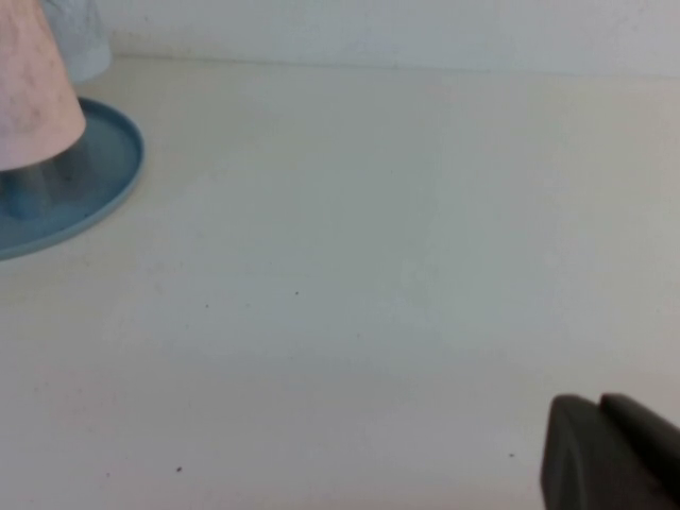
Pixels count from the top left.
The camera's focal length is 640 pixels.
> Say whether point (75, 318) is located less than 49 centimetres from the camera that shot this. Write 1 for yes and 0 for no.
1
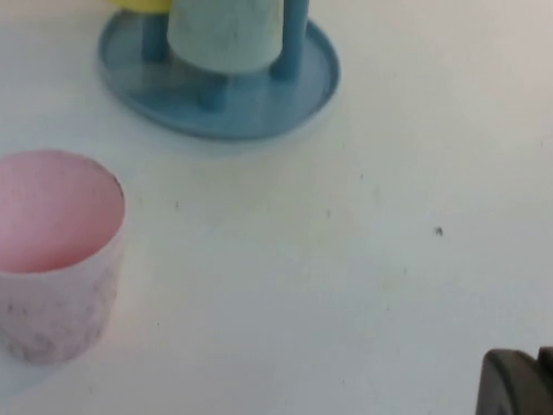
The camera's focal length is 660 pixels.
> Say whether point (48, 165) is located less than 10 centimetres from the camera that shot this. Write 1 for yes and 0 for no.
0
